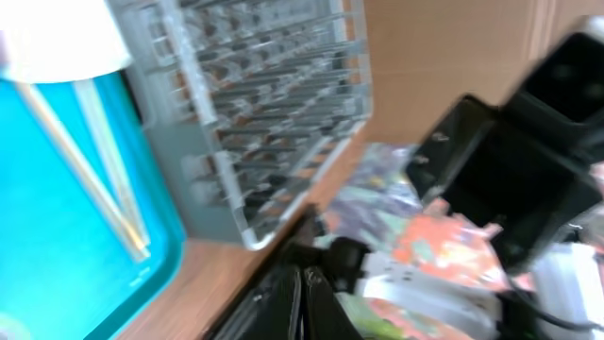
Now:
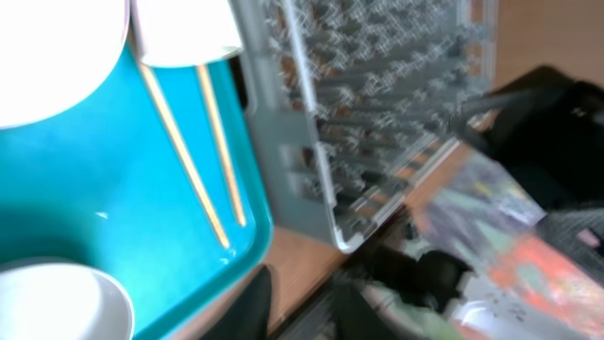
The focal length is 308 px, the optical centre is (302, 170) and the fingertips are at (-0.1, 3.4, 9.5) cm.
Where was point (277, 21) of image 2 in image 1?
[167, 40]
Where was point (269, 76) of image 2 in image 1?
[164, 91]
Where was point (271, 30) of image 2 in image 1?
[161, 49]
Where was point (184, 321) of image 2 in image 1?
out of view
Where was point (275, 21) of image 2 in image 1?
[164, 40]
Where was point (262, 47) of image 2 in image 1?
[154, 65]
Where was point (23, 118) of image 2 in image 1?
out of view
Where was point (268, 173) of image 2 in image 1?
[175, 186]
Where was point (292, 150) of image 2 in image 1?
[195, 161]
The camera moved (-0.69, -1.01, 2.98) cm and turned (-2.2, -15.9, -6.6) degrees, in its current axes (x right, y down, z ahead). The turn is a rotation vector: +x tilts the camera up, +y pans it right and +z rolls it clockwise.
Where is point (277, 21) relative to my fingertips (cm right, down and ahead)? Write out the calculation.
Match in image 1: (167, 40)
Lens distortion: small
With the camera's turn undone = (167, 40) rotated by (2.2, 15.9, 6.6) degrees = (274, 26)
Shift in y = 26 - 21 = 5 px, too small to triangulate
Estimated depth ≈ 24.8 cm
Right of the camera = (x - centre x) × depth / focal length = (277 - 302) × 24.8 / 308 = -2.0 cm
Down from the camera = (y - centre y) × depth / focal length = (21 - 170) × 24.8 / 308 = -12.0 cm
Offset = (right, down, depth) - fingertips = (-2.0, -12.0, 24.8) - (-0.1, 3.4, 9.5) = (-1.9, -15.4, 15.3) cm
Between the fingers? no
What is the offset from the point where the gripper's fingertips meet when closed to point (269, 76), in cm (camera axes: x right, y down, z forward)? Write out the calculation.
Match in image 1: (164, 91)
Lens distortion: small
With the camera's turn undone = (164, 91) rotated by (2.2, 15.9, 6.6) degrees = (266, 75)
Shift in x = 266 - 269 = -3 px, too small to triangulate
Estimated depth ≈ 27.3 cm
Right of the camera = (x - centre x) × depth / focal length = (269 - 302) × 27.3 / 308 = -2.9 cm
Down from the camera = (y - centre y) × depth / focal length = (76 - 170) × 27.3 / 308 = -8.3 cm
Offset = (right, down, depth) - fingertips = (-2.9, -8.3, 27.3) - (-0.1, 3.4, 9.5) = (-2.8, -11.7, 17.8) cm
Between the fingers? no
